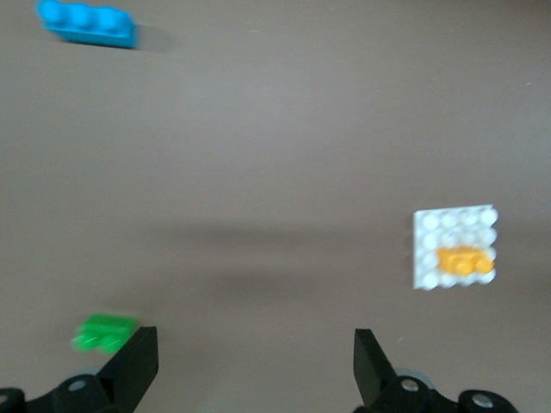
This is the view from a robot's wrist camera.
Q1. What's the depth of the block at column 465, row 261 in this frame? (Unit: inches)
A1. 20.2 inches.

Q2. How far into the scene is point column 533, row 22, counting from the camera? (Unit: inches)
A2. 19.6 inches.

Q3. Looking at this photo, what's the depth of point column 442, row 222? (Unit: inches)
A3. 20.8 inches.

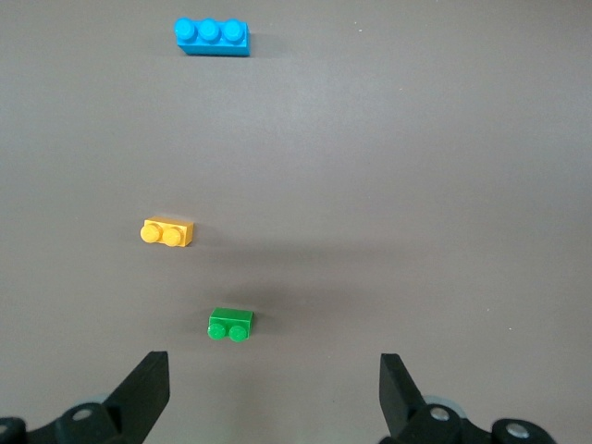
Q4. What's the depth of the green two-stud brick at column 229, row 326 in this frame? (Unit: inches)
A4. 21.3 inches.

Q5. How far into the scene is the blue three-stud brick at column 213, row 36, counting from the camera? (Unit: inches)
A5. 18.3 inches.

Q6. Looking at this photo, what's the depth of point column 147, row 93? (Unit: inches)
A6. 20.7 inches.

